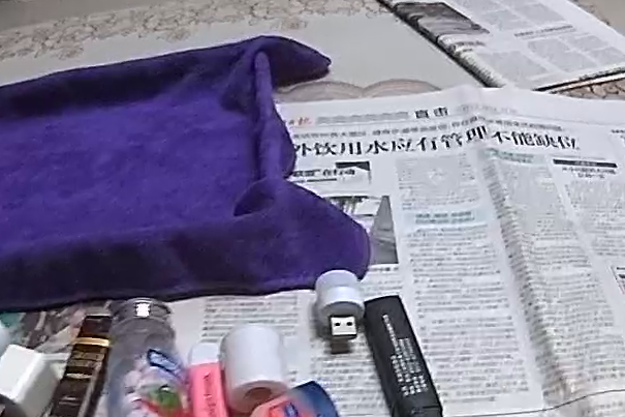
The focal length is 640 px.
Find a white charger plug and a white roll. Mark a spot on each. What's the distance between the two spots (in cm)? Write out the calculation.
White charger plug: at (21, 389), depth ≈ 27.8 cm
White roll: at (253, 357), depth ≈ 27.9 cm
Offset across the image ≈ 11.1 cm
Depth offset = 27.9 - 27.8 = 0.1 cm
Distance = sqrt(offset across the image^2 + depth offset^2) = sqrt(11.1^2 + 0.1^2) = 11.1 cm
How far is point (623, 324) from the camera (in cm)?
29.7
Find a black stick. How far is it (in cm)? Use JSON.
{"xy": [404, 368], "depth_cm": 28.5}
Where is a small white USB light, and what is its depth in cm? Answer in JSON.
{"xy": [336, 307], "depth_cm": 30.7}
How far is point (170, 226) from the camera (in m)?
0.327
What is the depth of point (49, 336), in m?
0.330
